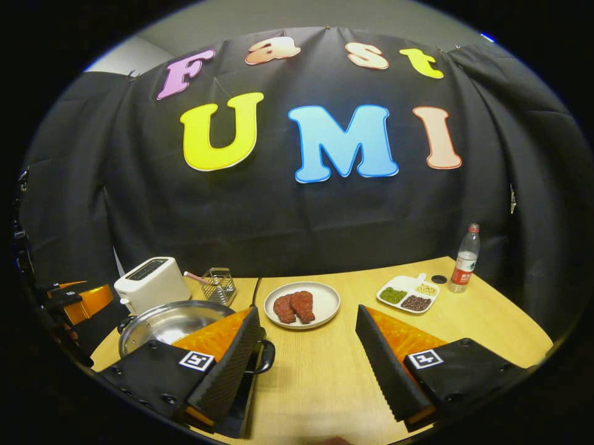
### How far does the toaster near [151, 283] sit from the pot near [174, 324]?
Around 15.0 cm, point to point.

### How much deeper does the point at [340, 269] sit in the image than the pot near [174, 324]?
By about 39.6 cm.

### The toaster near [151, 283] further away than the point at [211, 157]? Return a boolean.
false

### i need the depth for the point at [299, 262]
That's 70.9 cm.

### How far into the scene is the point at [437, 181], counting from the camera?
Estimated at 59.9 cm.

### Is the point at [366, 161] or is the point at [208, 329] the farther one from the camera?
The point at [366, 161] is further away.

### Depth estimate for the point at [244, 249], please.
70.7 cm.

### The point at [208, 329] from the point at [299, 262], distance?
It's about 61.5 cm.

